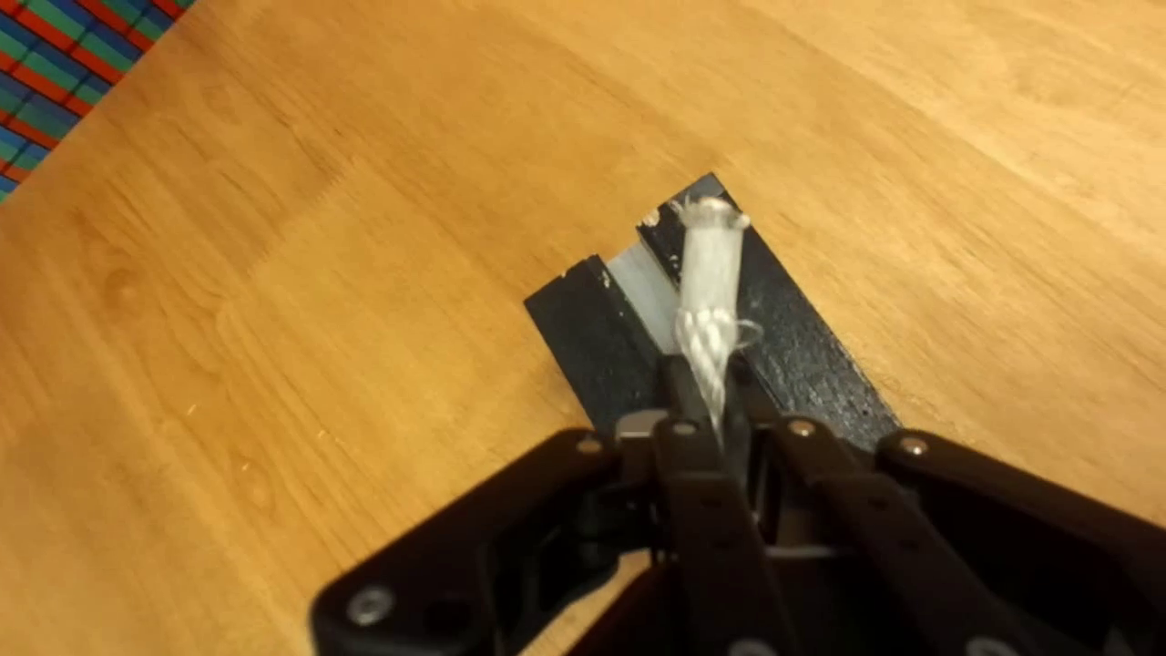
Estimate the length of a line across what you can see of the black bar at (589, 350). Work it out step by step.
Physical size ≈ 2.6 cm
Endpoints: (560, 368), (639, 321)
Size in the image = √((639 − 560)² + (368 − 321)²) = 92 px
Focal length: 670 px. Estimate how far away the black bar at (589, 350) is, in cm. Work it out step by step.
Depth = focal length × physical size ÷ size in the image = 670 × 2.6 ÷ 92 = 18.9 cm
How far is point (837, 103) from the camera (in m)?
0.250
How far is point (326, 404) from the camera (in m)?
0.271
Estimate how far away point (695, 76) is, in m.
0.267
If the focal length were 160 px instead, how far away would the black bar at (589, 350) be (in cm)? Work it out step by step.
Depth = focal length × physical size ÷ size in the image = 160 × 2.6 ÷ 92 = 4.5 cm
